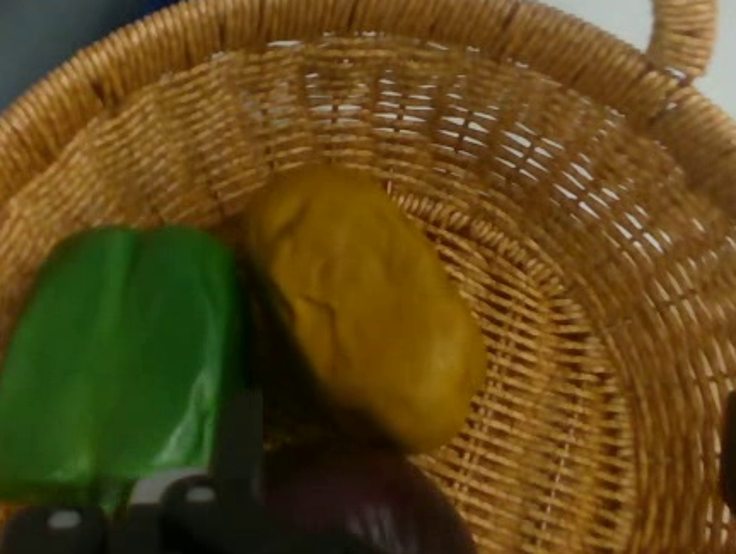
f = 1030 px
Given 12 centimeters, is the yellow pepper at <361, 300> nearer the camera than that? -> no
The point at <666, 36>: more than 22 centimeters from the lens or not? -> yes
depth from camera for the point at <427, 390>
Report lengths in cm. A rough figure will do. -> approx. 28 centimeters
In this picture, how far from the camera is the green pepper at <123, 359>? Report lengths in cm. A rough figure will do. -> approx. 27 centimeters
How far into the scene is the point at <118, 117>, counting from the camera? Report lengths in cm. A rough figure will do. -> approx. 31 centimeters
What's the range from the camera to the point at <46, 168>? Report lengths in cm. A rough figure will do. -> approx. 30 centimeters
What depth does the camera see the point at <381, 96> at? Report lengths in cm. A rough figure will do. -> approx. 34 centimeters
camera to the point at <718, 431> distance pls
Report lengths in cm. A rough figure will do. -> approx. 32 centimeters
